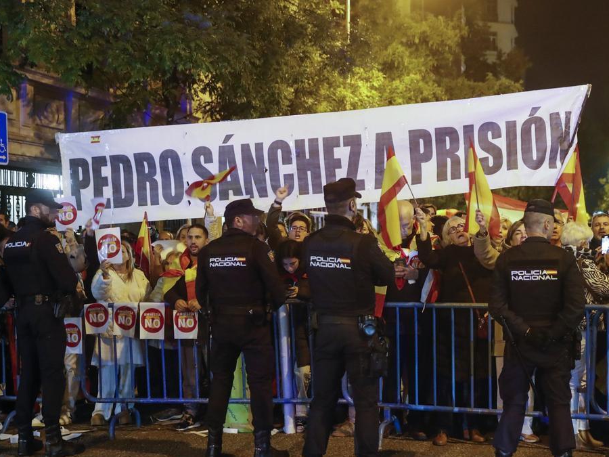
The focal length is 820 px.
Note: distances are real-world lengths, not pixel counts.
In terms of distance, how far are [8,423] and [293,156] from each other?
3735 mm

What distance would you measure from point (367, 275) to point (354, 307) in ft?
0.82

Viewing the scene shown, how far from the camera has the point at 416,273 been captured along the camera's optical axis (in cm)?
732

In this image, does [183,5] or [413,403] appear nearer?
[413,403]

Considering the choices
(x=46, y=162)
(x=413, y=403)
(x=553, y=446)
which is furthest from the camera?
(x=46, y=162)

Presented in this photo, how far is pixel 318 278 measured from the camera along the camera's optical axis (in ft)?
19.9

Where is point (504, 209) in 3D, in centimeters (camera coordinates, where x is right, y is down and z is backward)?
(294, -28, -1204)

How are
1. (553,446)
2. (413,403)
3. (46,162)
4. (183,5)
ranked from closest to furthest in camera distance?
1. (553,446)
2. (413,403)
3. (183,5)
4. (46,162)

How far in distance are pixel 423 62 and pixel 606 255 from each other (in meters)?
20.0

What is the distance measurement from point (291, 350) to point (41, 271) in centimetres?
235

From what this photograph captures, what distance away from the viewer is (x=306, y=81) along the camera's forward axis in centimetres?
1672

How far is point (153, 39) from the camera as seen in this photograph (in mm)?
12041

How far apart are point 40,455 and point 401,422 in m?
3.20

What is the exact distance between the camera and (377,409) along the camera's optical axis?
6.03m

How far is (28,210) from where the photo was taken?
7.15 meters

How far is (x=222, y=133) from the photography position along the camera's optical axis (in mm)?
8408

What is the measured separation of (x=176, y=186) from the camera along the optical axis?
8.50 metres

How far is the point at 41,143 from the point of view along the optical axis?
16649 mm

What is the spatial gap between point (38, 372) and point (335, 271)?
287cm

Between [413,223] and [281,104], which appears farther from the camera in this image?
[281,104]

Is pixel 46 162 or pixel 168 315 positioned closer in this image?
pixel 168 315

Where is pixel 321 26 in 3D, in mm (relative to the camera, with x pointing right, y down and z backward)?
(344, -4015, -16403)

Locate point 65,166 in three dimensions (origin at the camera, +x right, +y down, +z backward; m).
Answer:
(-2.50, -0.65, -8.73)
